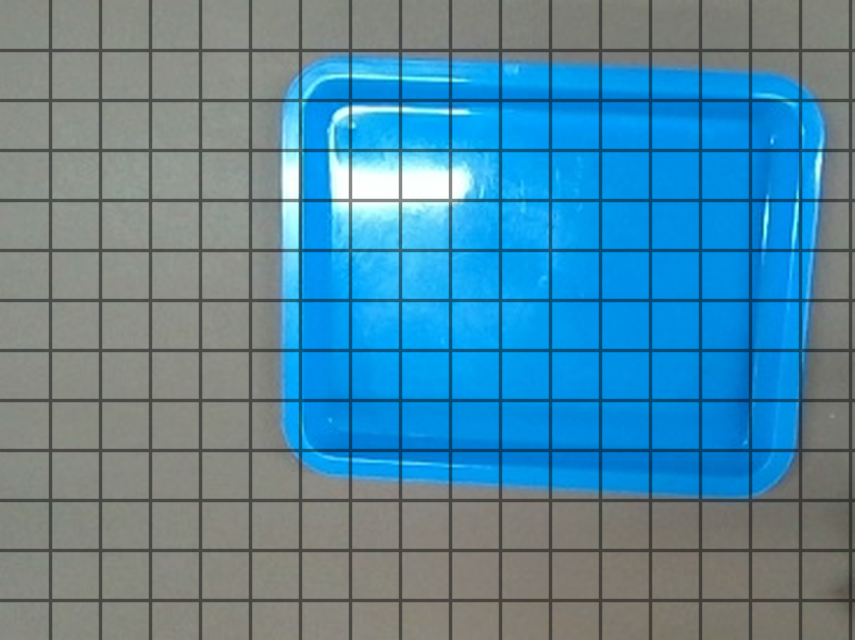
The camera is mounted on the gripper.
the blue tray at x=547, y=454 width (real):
33.6cm
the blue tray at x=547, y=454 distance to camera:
60.7cm
